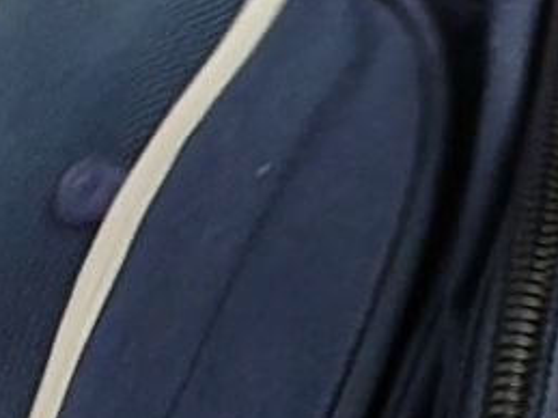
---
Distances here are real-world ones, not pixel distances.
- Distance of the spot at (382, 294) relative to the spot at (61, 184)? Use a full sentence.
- The real-world distance between the spot at (61, 184) and the spot at (382, 294) is approximately 3 inches.
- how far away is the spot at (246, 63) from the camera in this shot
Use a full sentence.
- In this image, the depth of the spot at (246, 63) is roughly 6 inches.
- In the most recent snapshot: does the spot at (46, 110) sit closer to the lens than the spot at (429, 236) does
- No
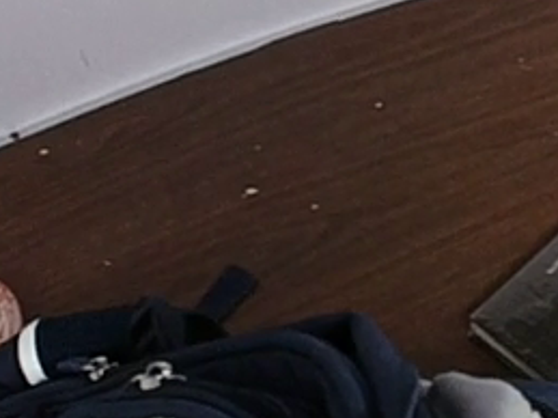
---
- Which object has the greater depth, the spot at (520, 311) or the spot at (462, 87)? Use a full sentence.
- In this photo, of the spot at (520, 311) and the spot at (462, 87), the more distant one is the spot at (462, 87).
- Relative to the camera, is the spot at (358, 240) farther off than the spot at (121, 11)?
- No
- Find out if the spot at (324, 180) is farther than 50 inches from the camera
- No
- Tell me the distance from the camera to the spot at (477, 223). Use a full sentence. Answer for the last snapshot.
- The picture puts the spot at (477, 223) at a depth of 21 inches.
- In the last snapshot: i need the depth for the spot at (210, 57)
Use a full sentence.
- The picture puts the spot at (210, 57) at a depth of 28 inches.
